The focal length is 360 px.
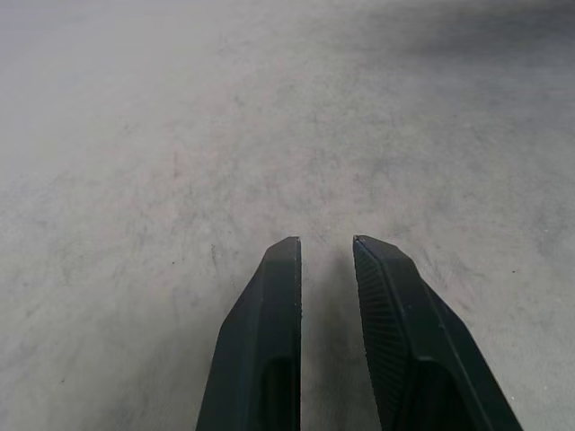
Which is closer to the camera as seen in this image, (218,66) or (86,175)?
(86,175)

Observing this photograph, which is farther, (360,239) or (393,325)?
(360,239)

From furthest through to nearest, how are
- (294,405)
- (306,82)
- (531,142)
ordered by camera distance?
(306,82) > (531,142) > (294,405)

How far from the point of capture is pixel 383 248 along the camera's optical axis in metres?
0.090

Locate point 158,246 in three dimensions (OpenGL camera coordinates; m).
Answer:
(-0.041, -0.009, -0.113)

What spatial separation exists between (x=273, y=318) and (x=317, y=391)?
22 mm

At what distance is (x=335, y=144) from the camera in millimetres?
134

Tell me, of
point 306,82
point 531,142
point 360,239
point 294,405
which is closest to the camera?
point 294,405

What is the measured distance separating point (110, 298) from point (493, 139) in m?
0.137

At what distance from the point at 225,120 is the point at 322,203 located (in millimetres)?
64

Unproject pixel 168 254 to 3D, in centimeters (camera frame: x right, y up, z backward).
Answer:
(-3.7, -1.2, -11.1)

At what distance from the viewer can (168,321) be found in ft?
0.315

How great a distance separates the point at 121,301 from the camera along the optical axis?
10.2 centimetres

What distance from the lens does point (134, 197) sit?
0.424ft

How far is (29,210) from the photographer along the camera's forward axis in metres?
0.133

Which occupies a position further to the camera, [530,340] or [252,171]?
[252,171]

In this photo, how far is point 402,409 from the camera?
0.207ft

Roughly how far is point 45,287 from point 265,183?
0.252ft

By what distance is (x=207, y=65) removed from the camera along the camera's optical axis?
0.624 ft

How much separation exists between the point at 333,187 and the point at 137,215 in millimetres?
68

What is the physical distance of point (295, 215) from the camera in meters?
0.114

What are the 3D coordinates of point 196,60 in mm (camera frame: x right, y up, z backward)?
(-51, 87, -196)

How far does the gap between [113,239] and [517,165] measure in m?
0.136
